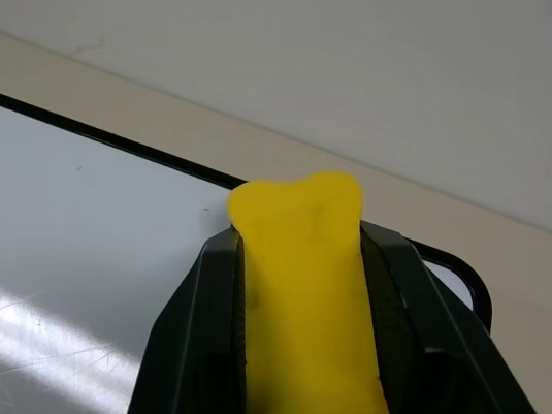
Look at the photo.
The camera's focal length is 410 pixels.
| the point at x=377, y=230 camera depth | 96 mm |
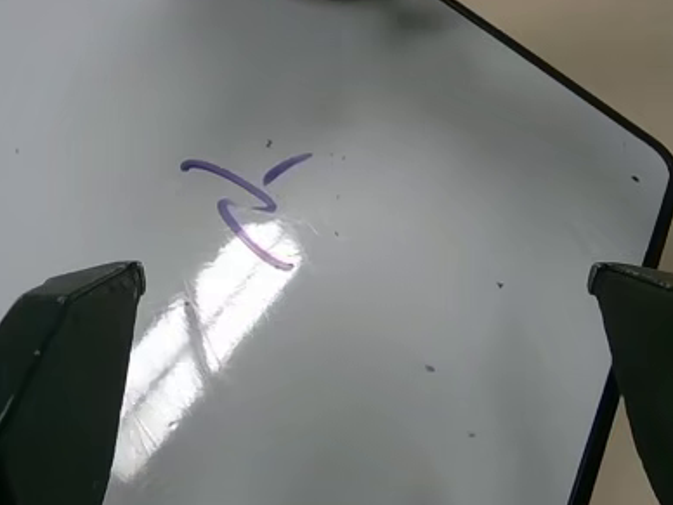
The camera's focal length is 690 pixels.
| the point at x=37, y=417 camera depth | 66 mm |
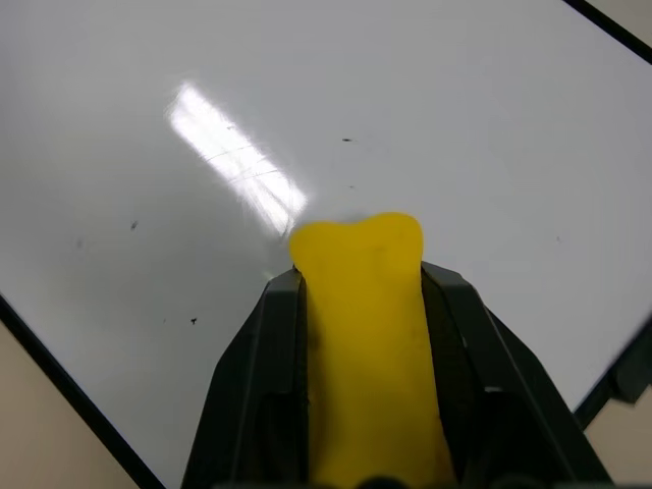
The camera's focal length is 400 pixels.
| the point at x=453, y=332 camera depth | 71 mm |
